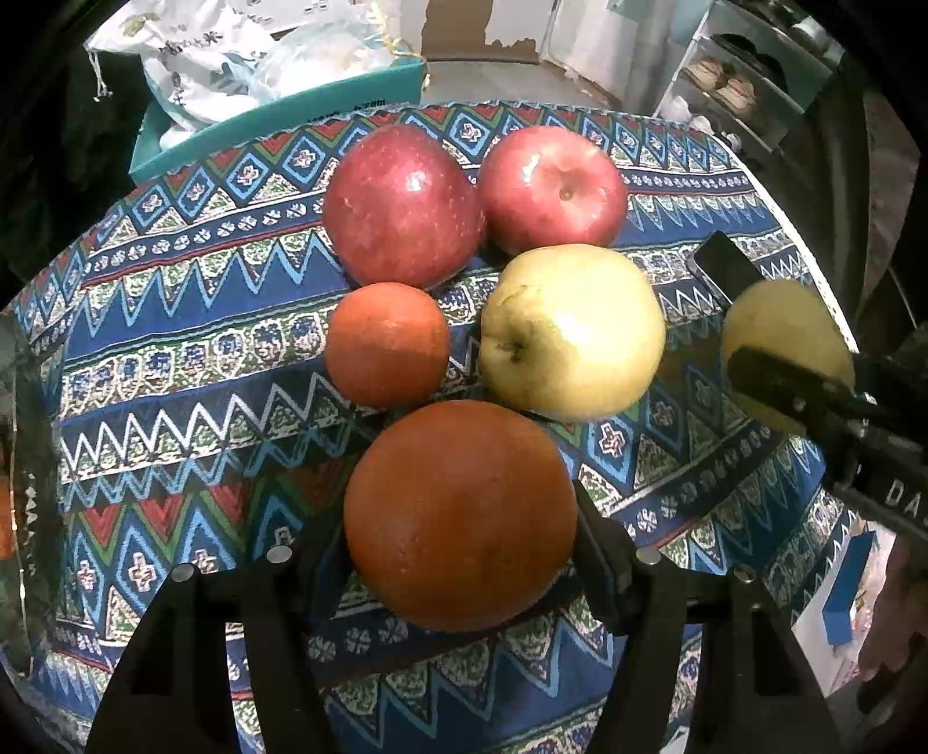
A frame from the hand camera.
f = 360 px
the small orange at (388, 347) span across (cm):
4.1
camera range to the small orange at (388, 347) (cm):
10.9
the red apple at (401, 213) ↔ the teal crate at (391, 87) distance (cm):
33.9
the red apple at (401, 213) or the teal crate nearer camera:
red apple
